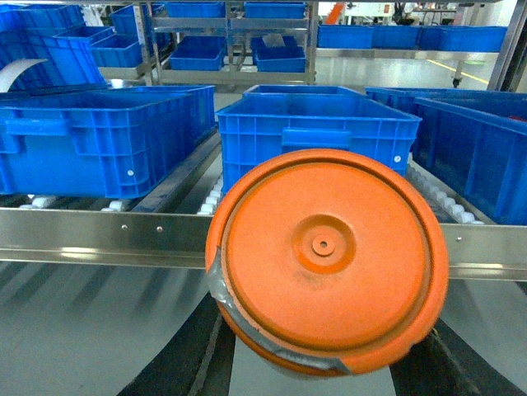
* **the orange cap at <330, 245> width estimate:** 4.9 centimeters
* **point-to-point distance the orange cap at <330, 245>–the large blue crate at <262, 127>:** 47.0 centimeters
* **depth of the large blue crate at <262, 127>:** 51.9 centimeters
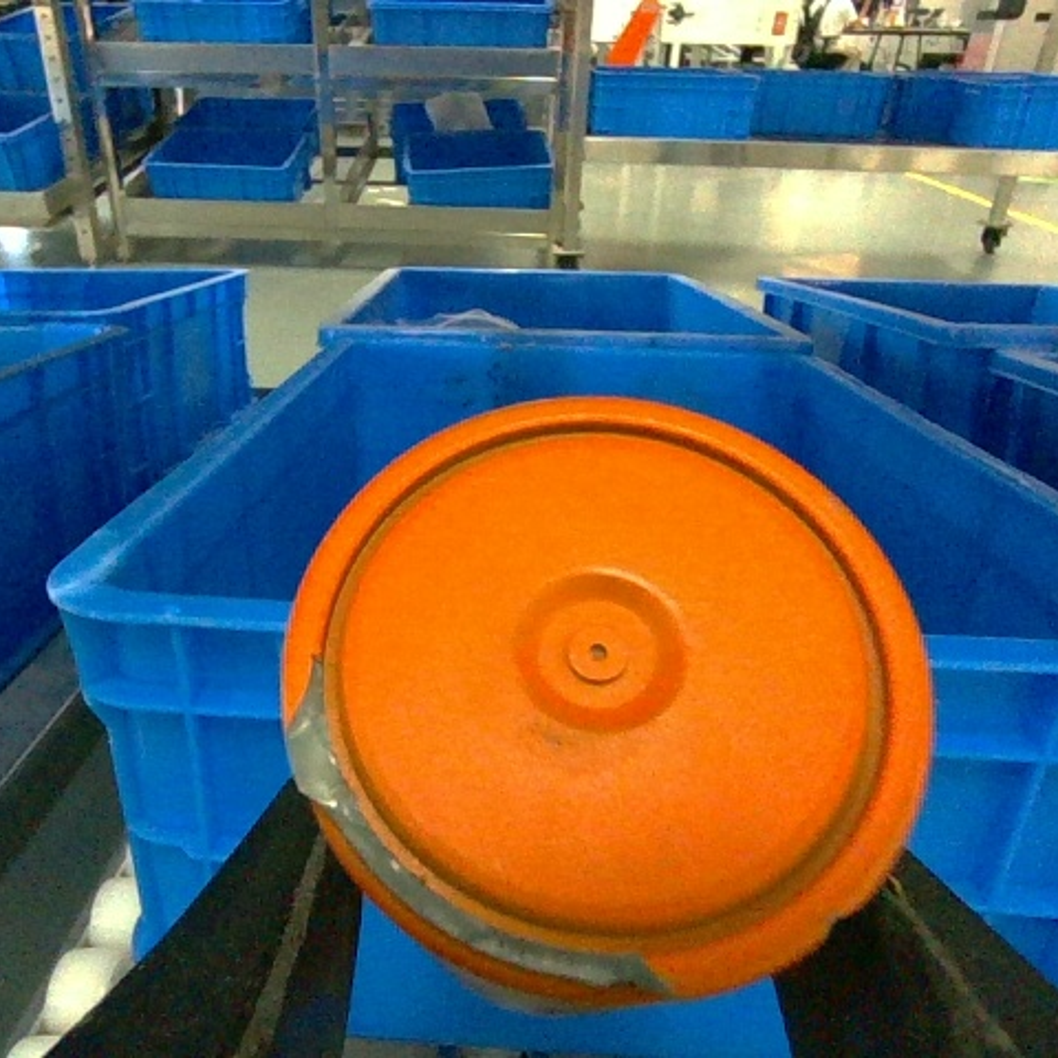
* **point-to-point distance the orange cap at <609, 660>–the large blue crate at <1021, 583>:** 31.0 centimeters
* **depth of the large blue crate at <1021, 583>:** 31.1 centimeters
